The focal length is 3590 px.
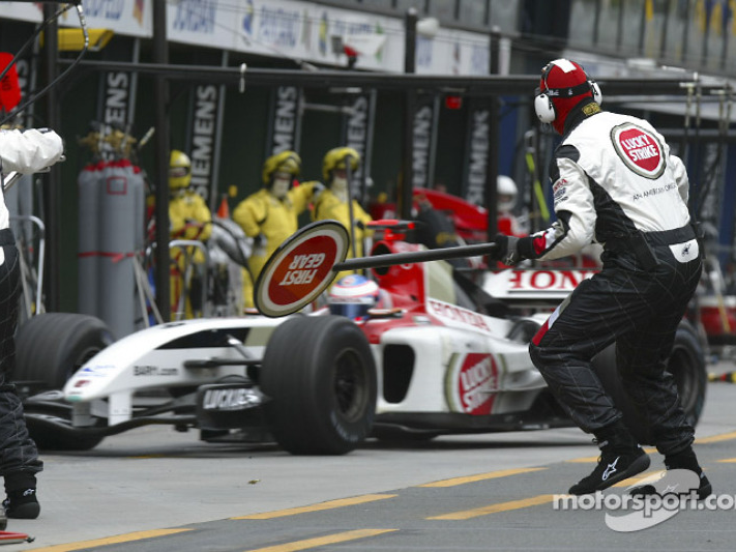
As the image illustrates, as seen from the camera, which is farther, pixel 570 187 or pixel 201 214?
pixel 201 214

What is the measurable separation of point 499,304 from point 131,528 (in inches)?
359

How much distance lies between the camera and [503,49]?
5588 cm

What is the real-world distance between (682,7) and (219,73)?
41662mm

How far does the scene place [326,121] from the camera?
50.0 meters

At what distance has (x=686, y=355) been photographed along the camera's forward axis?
2272 centimetres

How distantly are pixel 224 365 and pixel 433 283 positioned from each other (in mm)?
2057

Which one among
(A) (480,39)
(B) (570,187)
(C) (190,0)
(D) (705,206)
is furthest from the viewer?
(D) (705,206)

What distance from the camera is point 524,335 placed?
870 inches

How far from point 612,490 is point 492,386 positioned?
5734 millimetres

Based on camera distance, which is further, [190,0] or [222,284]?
[190,0]

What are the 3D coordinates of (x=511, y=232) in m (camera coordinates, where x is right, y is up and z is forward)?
(1.54, 0.47, 38.53)

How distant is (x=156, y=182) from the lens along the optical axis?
31.3 m

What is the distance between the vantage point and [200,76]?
2872cm

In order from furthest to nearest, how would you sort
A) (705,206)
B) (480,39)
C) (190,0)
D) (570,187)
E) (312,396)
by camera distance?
1. (705,206)
2. (480,39)
3. (190,0)
4. (312,396)
5. (570,187)

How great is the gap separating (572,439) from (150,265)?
36.3 ft

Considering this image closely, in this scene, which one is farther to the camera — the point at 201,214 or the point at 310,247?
the point at 201,214

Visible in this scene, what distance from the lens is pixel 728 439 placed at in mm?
22860

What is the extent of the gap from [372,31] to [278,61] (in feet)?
8.04

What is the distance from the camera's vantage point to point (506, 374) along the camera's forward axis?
2147 cm

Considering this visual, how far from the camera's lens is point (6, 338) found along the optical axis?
1412 centimetres

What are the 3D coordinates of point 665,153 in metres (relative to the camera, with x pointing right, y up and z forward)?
(1.26, 0.52, 15.28)

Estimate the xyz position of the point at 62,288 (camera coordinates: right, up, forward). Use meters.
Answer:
(-3.38, -0.14, 39.75)
